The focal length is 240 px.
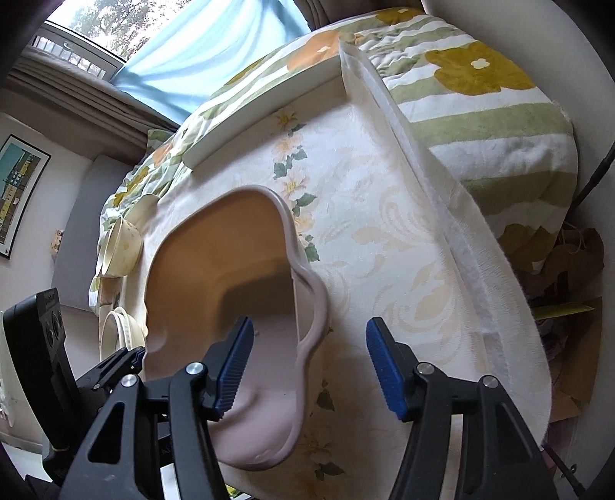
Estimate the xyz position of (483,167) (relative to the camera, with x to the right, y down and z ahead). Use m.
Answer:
(0.282, -0.153, 0.279)

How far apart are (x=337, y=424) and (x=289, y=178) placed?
18.9 centimetres

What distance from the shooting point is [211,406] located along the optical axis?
61mm

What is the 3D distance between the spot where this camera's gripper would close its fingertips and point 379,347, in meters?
0.047

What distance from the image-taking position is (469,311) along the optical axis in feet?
0.315

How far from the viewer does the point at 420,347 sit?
10.8 cm

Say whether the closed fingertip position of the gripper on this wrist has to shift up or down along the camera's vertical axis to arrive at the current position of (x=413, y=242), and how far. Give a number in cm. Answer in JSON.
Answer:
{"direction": "up", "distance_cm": 4.8}

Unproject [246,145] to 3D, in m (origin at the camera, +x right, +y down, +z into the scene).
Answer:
(-0.073, -0.137, 0.246)

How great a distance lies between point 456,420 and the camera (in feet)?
0.275

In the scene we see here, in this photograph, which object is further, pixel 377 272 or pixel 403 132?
pixel 377 272

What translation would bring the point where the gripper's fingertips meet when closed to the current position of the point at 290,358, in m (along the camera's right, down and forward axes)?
(-0.013, 0.025, 0.013)

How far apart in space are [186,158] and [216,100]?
0.837 meters

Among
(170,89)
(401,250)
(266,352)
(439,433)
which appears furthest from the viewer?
(170,89)

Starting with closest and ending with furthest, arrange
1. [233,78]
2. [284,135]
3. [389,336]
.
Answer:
[389,336] < [284,135] < [233,78]

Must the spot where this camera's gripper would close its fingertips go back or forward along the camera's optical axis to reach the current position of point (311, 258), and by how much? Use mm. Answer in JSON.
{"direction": "forward", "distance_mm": 30}

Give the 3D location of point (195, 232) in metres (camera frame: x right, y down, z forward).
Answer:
(-0.078, -0.020, 0.150)

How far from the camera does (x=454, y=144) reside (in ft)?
0.983

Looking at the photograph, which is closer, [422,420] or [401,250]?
[422,420]

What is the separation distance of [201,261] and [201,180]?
0.560 ft

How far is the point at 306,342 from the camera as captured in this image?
7.6 cm

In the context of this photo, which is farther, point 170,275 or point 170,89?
point 170,89

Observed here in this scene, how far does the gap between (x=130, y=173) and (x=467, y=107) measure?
5.844 feet

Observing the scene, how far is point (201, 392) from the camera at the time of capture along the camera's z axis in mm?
67

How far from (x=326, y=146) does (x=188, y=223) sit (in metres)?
0.126

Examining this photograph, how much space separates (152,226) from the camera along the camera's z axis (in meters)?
0.343

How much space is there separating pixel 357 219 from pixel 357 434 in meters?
0.135

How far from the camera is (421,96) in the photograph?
1.142 feet
